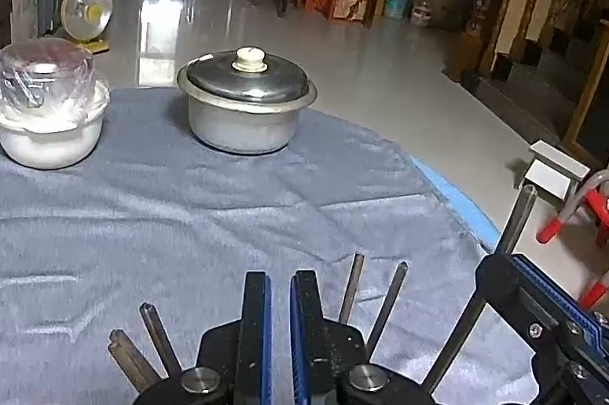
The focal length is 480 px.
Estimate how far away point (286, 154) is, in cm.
77.7
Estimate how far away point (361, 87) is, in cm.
285.8
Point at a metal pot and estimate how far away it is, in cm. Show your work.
Position in the image: (248, 95)
Endpoints: (189, 113), (315, 88)
Apparent span = sqrt((315 - 189)^2 + (113 - 88)^2) = 128 px
Physical span ≈ 20.2 cm
Depth = focal length * physical span / apparent span = 480 * 20.2 / 128 = 75.8 cm
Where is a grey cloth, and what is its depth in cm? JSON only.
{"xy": [8, 275], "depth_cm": 45.5}
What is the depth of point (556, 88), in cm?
269.0
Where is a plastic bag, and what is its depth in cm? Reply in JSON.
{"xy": [38, 81], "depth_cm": 56.6}
